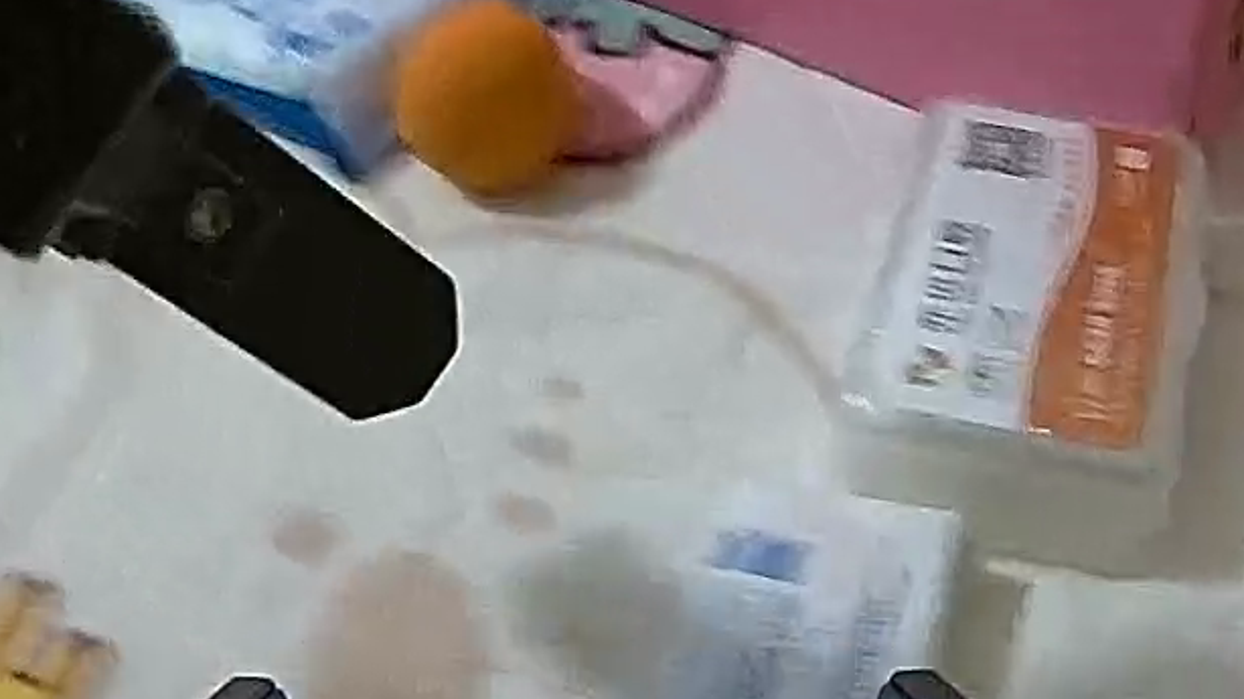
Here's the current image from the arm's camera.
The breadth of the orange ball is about 1.6 in.
